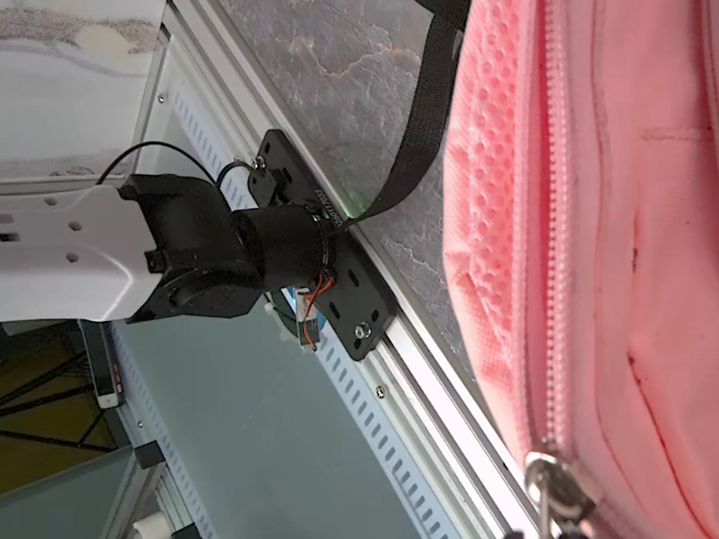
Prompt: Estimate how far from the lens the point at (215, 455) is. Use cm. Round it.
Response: Approximately 75 cm.

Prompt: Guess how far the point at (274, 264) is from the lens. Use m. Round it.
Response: I'd estimate 0.46 m.

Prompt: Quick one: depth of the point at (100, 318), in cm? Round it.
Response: 40 cm.

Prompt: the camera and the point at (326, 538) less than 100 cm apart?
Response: yes

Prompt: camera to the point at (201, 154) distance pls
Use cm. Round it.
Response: Close to 64 cm.

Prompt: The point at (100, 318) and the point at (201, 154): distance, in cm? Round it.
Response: Close to 28 cm.

